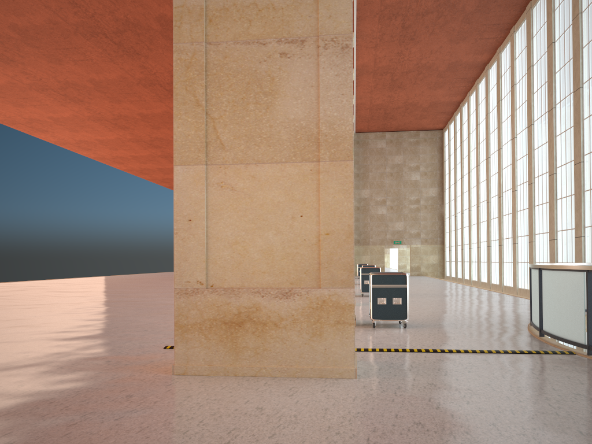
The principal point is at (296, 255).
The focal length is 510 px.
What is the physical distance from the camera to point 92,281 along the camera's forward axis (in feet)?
162

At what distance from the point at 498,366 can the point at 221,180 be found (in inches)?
231

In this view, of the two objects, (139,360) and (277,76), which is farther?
(139,360)

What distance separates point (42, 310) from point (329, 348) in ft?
52.1

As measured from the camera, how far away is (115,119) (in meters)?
55.3

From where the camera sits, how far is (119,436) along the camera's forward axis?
18.3 feet

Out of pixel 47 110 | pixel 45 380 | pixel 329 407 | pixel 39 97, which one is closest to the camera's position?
pixel 329 407

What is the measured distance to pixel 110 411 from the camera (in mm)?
6516

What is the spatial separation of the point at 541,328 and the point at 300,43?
8799 mm

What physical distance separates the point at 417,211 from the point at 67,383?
5649 centimetres

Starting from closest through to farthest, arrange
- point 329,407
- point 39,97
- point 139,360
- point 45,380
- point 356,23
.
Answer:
point 329,407, point 45,380, point 139,360, point 356,23, point 39,97

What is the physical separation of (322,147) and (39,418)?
5.59 meters

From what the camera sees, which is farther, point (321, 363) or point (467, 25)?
point (467, 25)

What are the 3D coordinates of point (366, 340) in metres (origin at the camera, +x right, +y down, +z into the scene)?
(1.68, 2.02, 12.10)

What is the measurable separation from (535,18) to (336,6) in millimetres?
27586

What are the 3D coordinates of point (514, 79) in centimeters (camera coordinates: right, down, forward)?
(1441, -1163, 3379)

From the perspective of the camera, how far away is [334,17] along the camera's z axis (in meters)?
8.35

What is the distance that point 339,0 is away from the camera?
834 centimetres

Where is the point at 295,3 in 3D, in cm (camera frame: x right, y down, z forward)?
(-1, -416, 845)

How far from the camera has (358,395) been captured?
7224mm

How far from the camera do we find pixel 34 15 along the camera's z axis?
105ft

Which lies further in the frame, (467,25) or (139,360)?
(467,25)

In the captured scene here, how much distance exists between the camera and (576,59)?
24.3 metres
